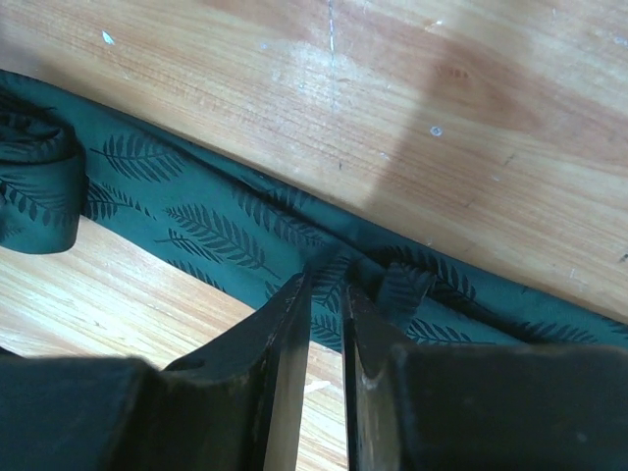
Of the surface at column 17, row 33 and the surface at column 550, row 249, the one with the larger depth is the surface at column 17, row 33.
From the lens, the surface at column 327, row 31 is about eleven centimetres away.
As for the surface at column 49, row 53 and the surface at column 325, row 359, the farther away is the surface at column 325, row 359.
